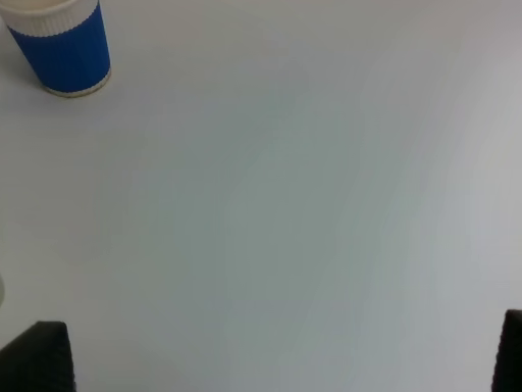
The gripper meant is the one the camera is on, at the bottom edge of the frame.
In tool terms, how much left/right and up/down until the tool tip points at the blue-sleeved cup, in inches? Use a full sentence.
The in-plane displacement between the gripper axis and the blue-sleeved cup amounts to 5.8 inches left and 1.8 inches up.
What is the distance between the camera and the blue-sleeved cup, in inches? Use a full sentence.
The estimated depth of the blue-sleeved cup from the camera is 16.2 inches.
